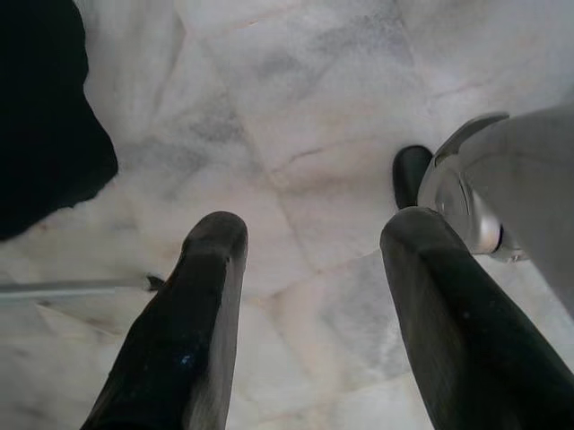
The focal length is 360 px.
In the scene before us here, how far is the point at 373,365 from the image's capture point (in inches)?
25.26

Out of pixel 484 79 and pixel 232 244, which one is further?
pixel 484 79

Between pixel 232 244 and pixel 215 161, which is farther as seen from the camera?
pixel 215 161

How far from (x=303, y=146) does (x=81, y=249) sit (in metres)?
0.508

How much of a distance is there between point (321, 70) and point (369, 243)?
0.279 m

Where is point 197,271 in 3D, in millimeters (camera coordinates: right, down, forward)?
(-18, 11, 70)

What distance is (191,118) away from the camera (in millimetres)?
595

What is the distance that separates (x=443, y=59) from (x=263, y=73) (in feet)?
0.856

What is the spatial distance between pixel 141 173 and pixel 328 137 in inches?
13.25

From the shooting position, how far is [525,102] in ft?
1.628

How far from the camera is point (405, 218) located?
9.4 centimetres

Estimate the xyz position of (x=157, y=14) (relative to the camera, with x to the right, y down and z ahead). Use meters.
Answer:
(-0.208, -0.317, 0.565)

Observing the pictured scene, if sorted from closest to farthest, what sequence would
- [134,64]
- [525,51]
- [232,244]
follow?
[232,244], [525,51], [134,64]

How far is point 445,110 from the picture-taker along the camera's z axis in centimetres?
51.8

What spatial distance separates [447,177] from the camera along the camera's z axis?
26.6 centimetres

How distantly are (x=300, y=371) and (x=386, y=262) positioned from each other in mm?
639

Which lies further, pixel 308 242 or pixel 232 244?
pixel 308 242

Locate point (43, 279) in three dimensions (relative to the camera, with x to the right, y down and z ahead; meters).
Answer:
(-0.539, 0.143, 0.784)

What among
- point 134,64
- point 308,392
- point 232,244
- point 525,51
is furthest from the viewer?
point 308,392

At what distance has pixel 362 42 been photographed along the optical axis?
1.699 ft

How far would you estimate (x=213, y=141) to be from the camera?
597 mm

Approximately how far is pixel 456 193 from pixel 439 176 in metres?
0.032

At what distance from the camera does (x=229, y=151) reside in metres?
0.596
